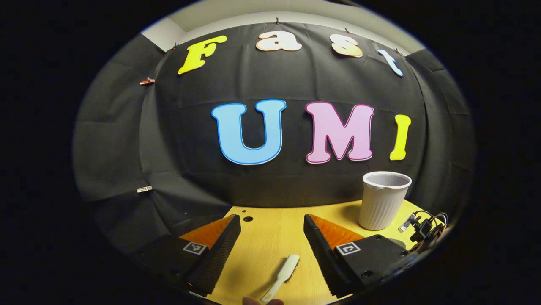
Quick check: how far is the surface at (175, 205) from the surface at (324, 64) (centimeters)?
114.2 cm

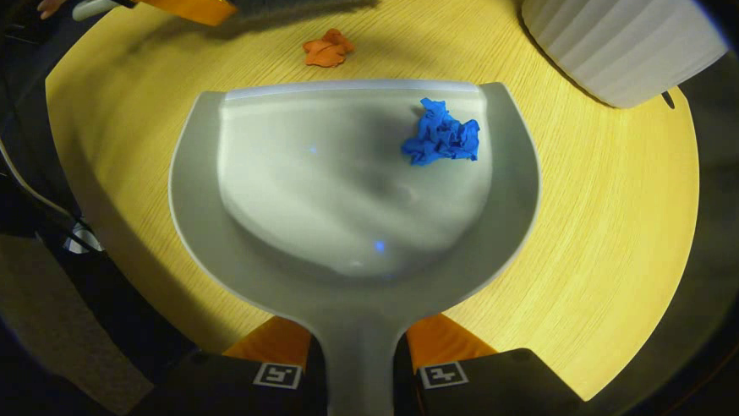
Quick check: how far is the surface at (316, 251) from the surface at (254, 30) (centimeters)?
25.5 cm

